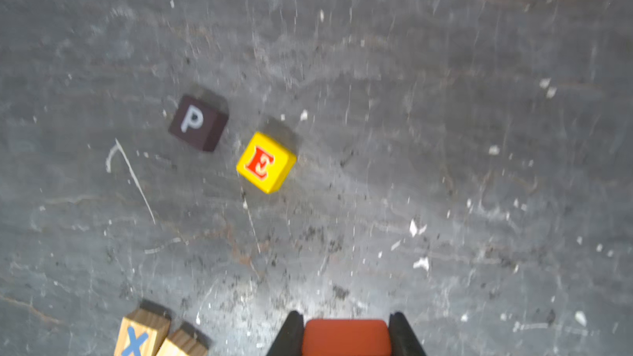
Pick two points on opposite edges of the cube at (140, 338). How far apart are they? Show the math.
Actual size ≈ 3.2 cm
Opposite edges: (120, 330), (160, 346)
Apparent size = sqrt((160 - 120)^2 + (346 - 330)^2) = 43 px
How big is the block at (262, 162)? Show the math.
Actual size ≈ 3.2 cm
Opposite edges: (244, 151), (286, 176)
Apparent size = sqrt((286 - 244)^2 + (176 - 151)^2) = 49 px
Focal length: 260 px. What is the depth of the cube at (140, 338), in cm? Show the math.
Distance = focal length * actual size / apparent size = 260 * 3.2 / 43 = 19.3 cm
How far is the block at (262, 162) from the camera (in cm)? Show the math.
Distance = focal length * actual size / apparent size = 260 * 3.2 / 49 = 17.0 cm
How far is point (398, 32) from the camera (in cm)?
18.6
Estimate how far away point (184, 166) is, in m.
0.202
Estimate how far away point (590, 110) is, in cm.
17.7
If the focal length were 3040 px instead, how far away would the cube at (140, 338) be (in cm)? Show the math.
Distance = focal length * actual size / apparent size = 3040 * 3.2 / 43 = 226.2 cm
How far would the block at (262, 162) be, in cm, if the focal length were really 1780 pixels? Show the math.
Distance = focal length * actual size / apparent size = 1780 * 3.2 / 49 = 116.2 cm
